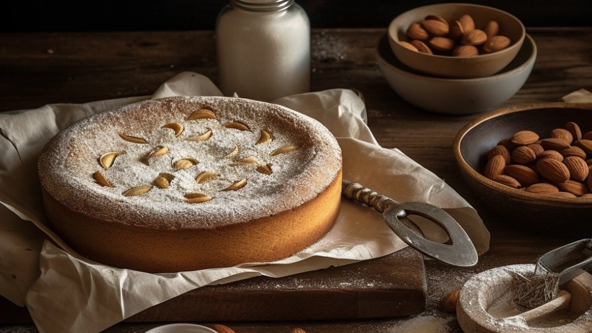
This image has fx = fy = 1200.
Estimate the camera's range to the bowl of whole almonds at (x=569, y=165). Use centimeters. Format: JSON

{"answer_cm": 101.2}

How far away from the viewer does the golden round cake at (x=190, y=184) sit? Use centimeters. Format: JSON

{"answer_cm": 94.6}

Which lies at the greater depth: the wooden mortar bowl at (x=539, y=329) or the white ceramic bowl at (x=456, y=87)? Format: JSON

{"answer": "white ceramic bowl"}

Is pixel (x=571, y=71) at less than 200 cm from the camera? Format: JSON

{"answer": true}

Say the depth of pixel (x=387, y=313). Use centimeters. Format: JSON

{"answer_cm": 90.6}

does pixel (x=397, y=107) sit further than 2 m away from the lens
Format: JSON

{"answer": false}

